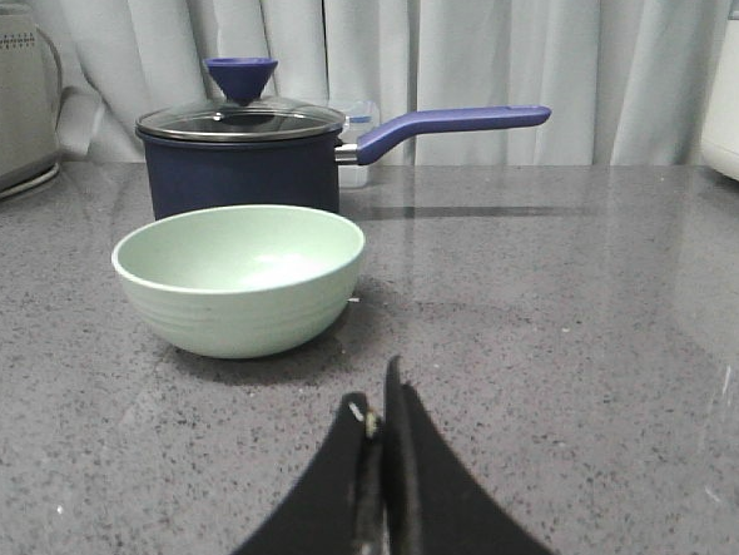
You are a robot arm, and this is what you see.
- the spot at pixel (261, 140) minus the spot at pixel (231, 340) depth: 15.1 centimetres.
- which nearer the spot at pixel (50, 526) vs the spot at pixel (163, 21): The spot at pixel (50, 526).
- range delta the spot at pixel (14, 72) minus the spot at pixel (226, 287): 21.2 centimetres.
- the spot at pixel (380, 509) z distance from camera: 9.5 centimetres.
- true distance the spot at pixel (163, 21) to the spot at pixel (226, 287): 44.3 centimetres.
